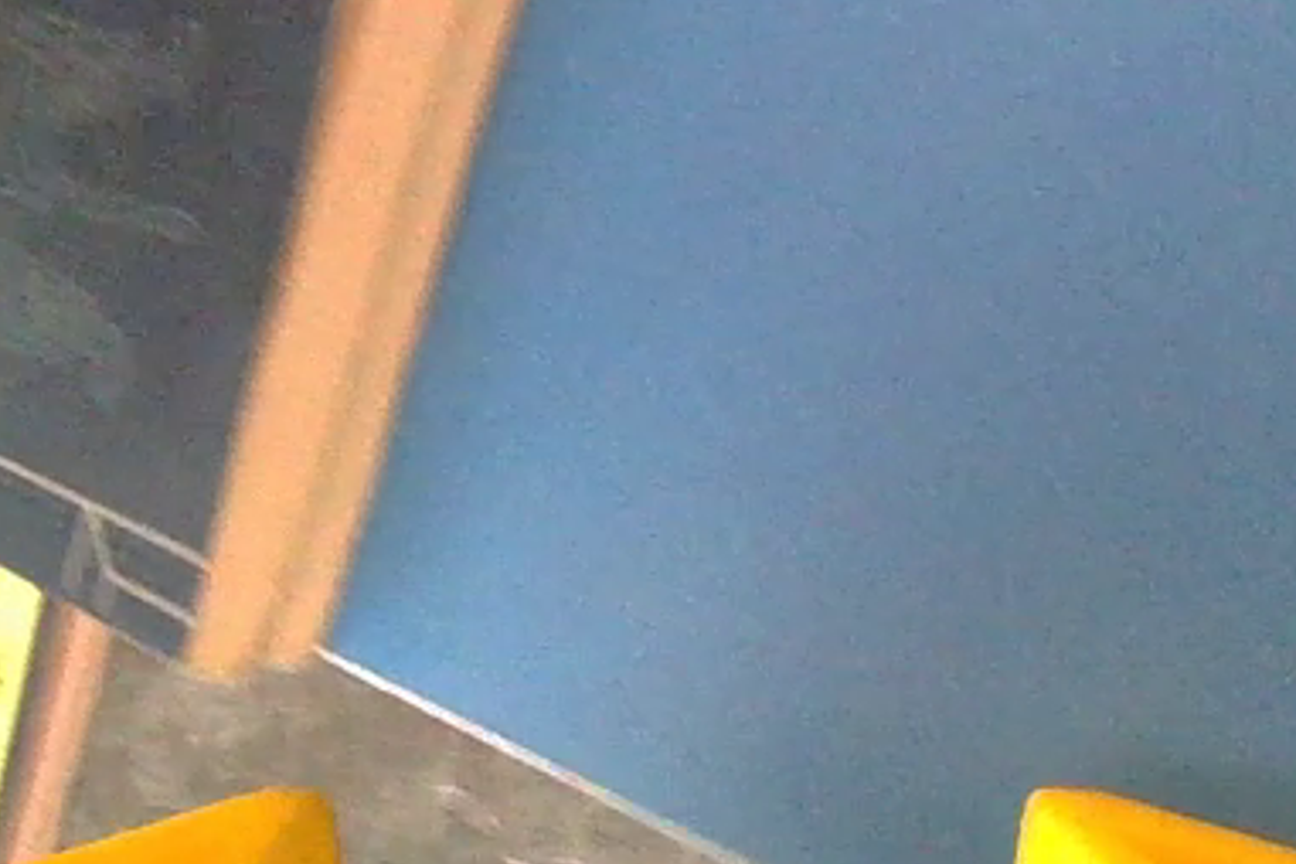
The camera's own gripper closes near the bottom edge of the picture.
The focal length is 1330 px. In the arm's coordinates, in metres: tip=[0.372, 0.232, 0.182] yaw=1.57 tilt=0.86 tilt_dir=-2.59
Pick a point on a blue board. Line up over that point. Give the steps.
Blue board: pixel (1093, 294)
Where the gripper would land: (799, 829)
Gap right in the picture ≈ 0.027 m
Gap up in the picture ≈ 0.042 m
Picture right, in the arm's axes = (cos(yaw), sin(yaw)) = (cos(1.57), sin(1.57)) = (0.001, 1.000)
Picture up, in the arm's axes = (-sin(yaw), cos(yaw)) = (-1.000, 0.001)
Move = gap right * picture right + gap up * picture up = 0.027 * (0.001, 1.000) + 0.042 * (-1.000, 0.001) = (-0.042, 0.027) m
Target = tip + move = (0.372, 0.232) + (-0.042, 0.027) = (0.330, 0.259) m
Distance to move = sqrt((-0.042)^2 + 0.027^2) = 0.050 m
Already lined up (within 0.02 m)? 0.050 >= 0.02, so no
